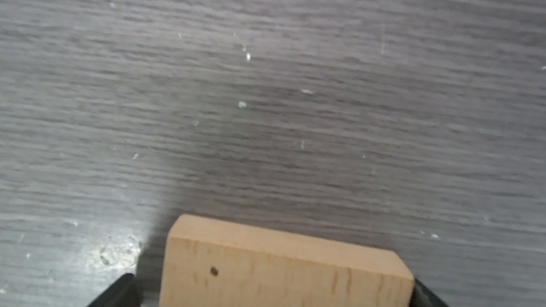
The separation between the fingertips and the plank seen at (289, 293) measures 15 mm.
